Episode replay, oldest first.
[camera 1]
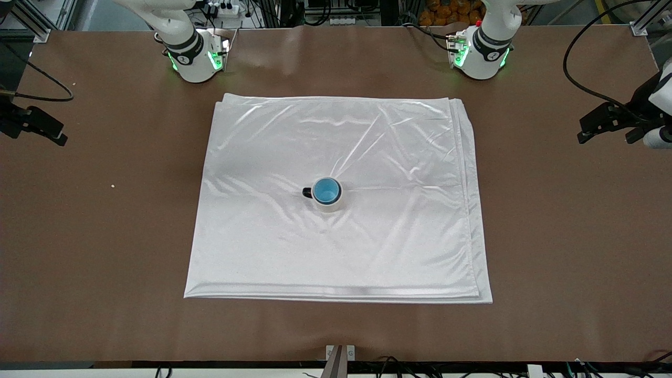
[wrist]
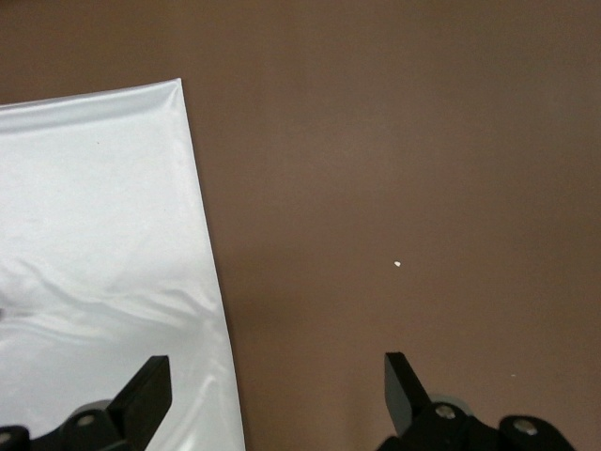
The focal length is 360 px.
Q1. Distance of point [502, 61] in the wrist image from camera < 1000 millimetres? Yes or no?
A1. yes

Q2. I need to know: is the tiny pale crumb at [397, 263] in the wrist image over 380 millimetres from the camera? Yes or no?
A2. yes

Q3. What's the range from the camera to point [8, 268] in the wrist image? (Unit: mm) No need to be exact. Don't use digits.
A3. five hundred ninety-four millimetres

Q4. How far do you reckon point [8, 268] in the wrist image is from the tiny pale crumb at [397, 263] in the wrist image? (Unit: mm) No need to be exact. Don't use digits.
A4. six hundred forty-eight millimetres

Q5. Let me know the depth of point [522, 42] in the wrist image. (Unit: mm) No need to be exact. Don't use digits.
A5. six hundred one millimetres

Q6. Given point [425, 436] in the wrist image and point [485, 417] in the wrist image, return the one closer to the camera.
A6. point [425, 436] in the wrist image

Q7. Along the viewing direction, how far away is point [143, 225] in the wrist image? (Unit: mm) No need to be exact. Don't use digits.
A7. six hundred millimetres

